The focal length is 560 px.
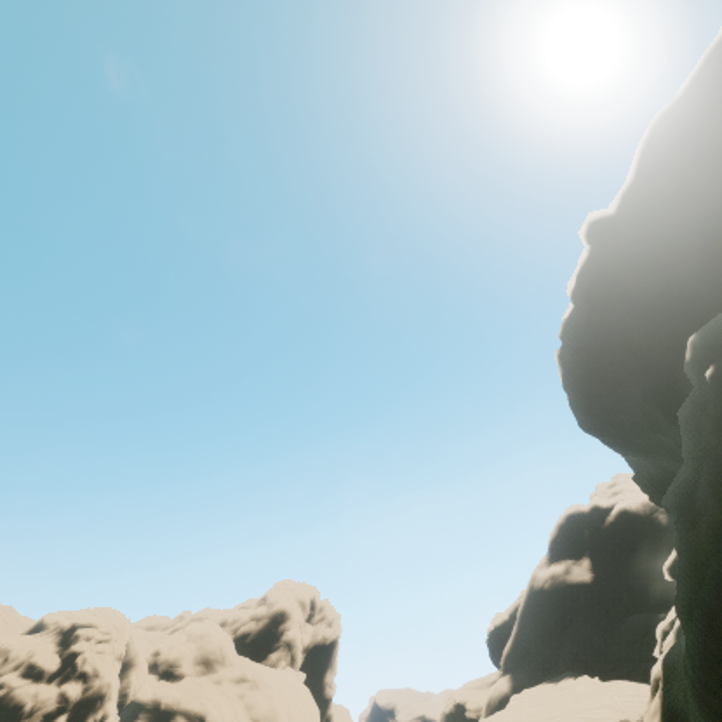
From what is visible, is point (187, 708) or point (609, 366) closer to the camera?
point (609, 366)

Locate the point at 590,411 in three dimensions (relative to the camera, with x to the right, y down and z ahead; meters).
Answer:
(17.62, 3.99, 41.49)

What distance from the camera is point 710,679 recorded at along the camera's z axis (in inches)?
431

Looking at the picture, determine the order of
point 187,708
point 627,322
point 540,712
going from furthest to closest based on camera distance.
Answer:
point 187,708
point 540,712
point 627,322

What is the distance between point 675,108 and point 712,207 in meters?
6.01

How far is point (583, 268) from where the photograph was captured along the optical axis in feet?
132

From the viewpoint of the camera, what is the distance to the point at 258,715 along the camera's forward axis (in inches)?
2980

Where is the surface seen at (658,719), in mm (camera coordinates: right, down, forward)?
(17321, 20875, 30075)

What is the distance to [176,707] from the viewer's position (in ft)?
250

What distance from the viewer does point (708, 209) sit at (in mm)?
30587

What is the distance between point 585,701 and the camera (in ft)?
225

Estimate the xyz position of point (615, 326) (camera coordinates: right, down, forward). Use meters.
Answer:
(17.66, -2.26, 37.97)

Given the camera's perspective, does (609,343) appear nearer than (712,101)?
No

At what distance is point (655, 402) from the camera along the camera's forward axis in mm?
34402

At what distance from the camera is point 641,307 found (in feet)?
116

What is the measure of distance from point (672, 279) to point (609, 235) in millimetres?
5293

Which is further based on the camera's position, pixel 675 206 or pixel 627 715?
pixel 627 715

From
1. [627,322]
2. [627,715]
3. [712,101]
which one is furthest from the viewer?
[627,715]

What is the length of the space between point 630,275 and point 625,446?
13436 mm

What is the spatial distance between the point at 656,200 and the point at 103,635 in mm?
68939

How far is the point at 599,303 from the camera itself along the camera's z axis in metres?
39.0

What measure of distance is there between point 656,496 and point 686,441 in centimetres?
3468

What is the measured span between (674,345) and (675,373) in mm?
1745
